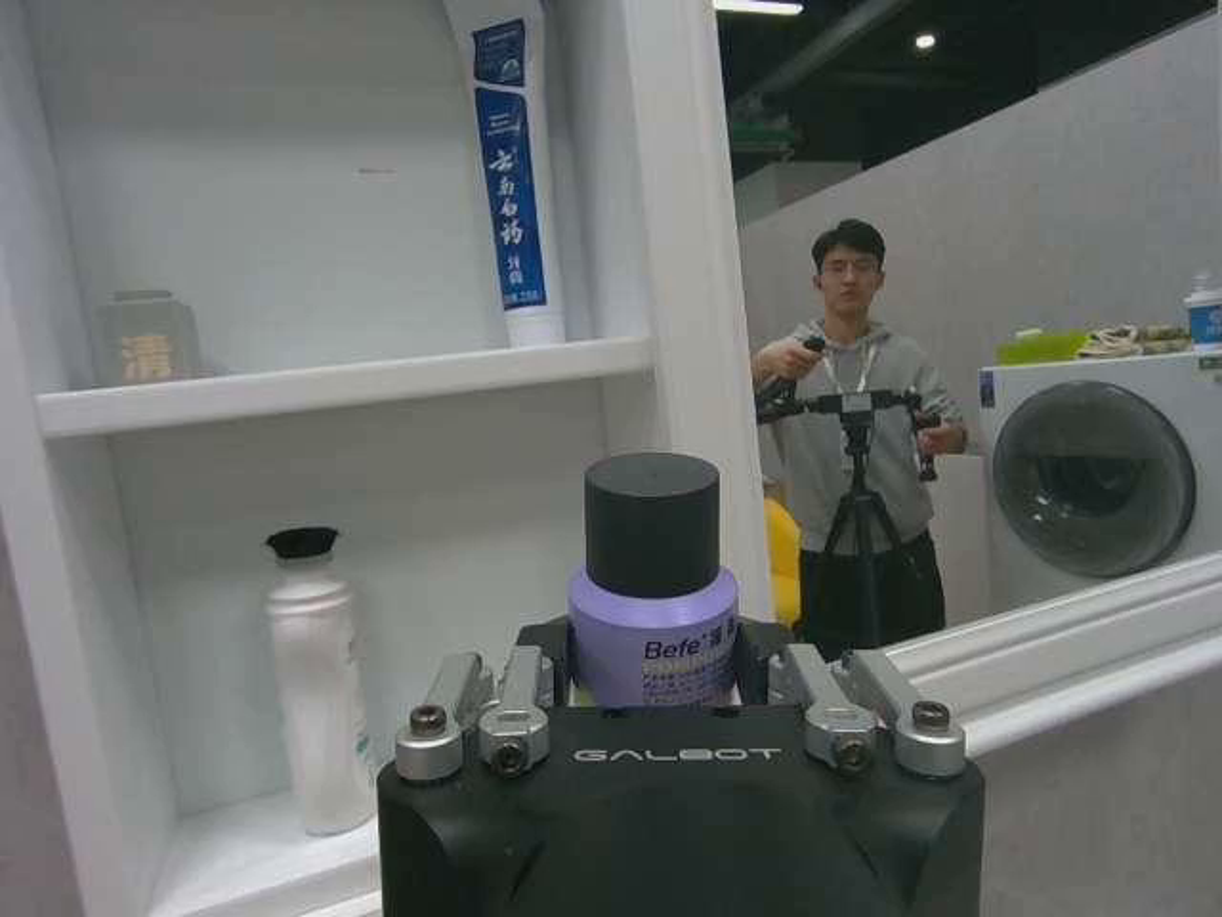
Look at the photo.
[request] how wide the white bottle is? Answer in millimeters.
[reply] 36
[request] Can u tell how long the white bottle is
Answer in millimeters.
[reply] 145
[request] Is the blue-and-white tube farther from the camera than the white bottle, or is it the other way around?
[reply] blue-and-white tube
